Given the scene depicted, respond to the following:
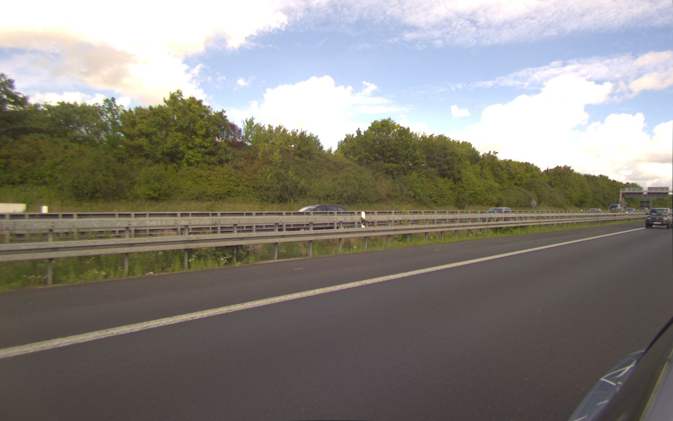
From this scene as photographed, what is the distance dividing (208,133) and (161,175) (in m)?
6.76

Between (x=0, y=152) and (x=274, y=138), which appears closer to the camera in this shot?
(x=0, y=152)

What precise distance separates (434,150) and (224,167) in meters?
37.0

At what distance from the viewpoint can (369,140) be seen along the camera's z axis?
53783 mm

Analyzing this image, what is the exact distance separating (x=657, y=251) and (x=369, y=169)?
39963mm

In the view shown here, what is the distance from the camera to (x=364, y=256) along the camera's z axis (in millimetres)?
10335

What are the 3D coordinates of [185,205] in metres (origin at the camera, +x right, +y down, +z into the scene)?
(-13.99, -0.14, 33.14)

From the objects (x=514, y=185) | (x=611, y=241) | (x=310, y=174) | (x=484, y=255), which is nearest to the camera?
(x=484, y=255)

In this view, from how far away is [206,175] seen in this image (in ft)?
118

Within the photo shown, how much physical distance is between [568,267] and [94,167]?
112ft

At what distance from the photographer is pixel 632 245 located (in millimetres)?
14274

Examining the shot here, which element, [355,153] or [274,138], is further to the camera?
[355,153]

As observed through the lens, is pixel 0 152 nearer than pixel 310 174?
Yes

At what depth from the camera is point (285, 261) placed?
30.7ft

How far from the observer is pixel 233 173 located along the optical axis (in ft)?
123

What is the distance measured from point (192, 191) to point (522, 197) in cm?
6659

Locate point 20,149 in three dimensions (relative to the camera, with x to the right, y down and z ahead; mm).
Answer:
(-26322, -4638, 29426)

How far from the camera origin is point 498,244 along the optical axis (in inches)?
555

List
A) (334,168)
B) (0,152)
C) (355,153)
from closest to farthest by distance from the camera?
(0,152)
(334,168)
(355,153)

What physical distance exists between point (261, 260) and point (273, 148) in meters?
37.5

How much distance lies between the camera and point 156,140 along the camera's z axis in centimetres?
3472

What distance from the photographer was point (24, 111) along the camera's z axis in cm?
3103

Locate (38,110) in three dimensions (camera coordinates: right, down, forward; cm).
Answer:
(-2706, -849, 3206)
